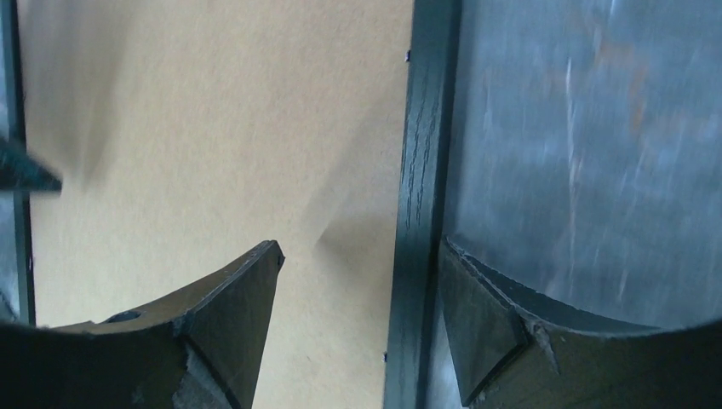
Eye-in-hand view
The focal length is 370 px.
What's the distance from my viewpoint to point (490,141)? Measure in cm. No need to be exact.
The camera is 14 centimeters from point (490,141).
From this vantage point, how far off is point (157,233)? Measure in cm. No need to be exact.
I'd say 23 centimeters.
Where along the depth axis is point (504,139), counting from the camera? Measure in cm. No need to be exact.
About 14 centimeters from the camera.
